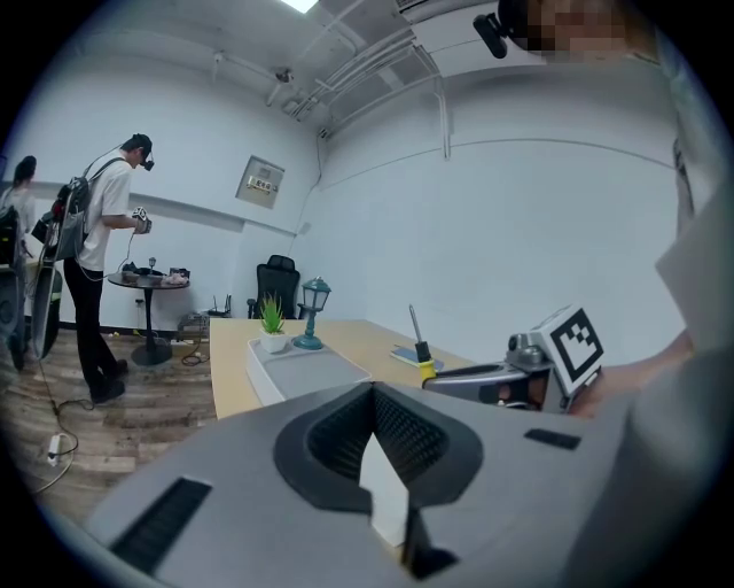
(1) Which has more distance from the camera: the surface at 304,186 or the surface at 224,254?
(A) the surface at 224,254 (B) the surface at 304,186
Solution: B
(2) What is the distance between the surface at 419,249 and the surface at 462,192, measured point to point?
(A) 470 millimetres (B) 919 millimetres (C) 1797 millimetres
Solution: A
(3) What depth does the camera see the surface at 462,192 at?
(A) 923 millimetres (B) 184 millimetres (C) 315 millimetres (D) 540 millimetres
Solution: A
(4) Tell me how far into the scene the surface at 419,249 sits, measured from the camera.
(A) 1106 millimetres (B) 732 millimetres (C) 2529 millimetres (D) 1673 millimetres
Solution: A
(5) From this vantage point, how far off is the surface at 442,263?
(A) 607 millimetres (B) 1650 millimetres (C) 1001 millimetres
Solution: C
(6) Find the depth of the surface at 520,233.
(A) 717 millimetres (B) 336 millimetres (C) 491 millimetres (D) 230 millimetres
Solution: A
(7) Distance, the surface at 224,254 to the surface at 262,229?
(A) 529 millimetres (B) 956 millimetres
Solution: A
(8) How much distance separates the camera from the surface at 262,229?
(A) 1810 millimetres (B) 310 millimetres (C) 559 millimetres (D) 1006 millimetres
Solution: A
